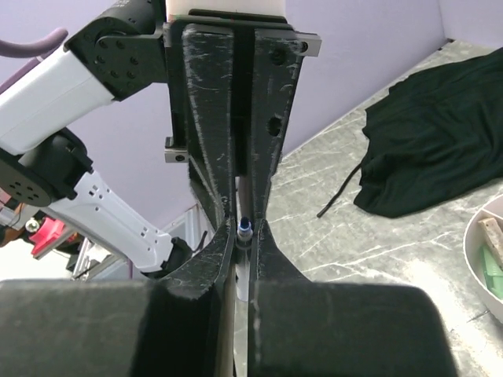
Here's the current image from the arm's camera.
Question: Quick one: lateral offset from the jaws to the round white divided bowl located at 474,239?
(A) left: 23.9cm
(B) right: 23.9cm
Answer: B

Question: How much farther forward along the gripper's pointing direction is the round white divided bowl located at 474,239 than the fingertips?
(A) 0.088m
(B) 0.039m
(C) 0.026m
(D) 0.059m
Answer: A

